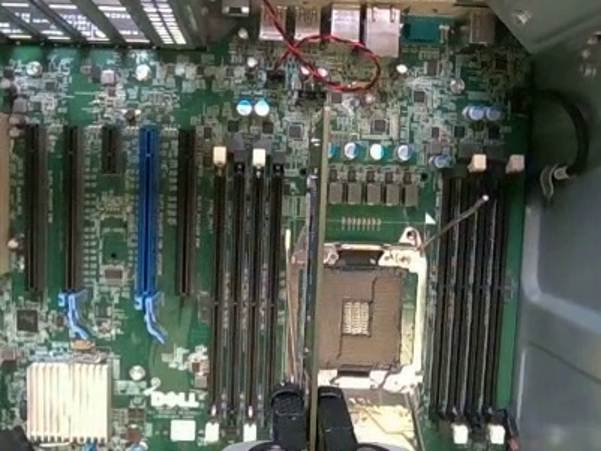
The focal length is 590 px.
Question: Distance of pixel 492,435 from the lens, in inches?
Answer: 12.9 in

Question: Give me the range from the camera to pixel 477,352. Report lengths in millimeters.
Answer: 339 mm

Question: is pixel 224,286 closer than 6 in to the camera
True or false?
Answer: false

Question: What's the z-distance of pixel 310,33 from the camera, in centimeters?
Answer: 30.6 cm

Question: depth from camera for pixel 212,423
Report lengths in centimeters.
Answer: 32.6 cm

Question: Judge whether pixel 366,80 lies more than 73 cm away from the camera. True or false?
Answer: false

